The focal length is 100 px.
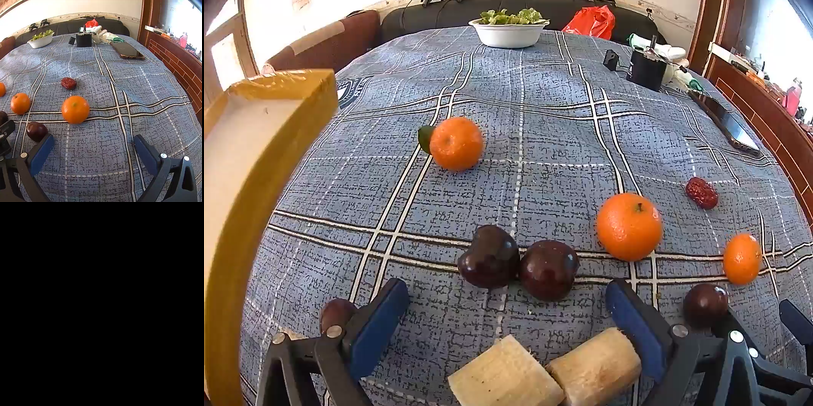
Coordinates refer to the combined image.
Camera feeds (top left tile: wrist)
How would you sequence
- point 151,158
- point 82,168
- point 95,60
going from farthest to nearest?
1. point 95,60
2. point 82,168
3. point 151,158

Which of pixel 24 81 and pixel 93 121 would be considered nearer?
pixel 93 121

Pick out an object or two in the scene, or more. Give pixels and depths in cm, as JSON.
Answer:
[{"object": "phone", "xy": [129, 51], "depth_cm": 26.6}, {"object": "black box", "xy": [84, 40], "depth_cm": 28.2}, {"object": "red date", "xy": [68, 83], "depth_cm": 15.1}]

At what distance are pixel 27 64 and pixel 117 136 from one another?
323 mm

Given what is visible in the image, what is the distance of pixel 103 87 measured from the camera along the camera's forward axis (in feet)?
0.488

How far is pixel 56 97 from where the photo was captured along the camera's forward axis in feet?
0.479

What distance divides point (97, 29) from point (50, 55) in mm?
192

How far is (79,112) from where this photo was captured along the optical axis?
107 millimetres

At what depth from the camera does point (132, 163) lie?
83 mm

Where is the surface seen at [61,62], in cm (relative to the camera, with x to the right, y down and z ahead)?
(-8.5, -8.5, 18.5)

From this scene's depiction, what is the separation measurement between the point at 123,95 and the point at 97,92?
4.1 cm

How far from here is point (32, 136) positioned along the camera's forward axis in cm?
8.7

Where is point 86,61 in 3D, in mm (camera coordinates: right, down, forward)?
(-36, -103, 228)

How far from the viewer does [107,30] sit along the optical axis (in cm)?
110.5

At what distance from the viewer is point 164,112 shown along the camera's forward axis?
12.8cm

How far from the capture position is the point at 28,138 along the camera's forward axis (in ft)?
0.317

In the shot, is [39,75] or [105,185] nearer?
[105,185]

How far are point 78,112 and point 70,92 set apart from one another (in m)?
0.062
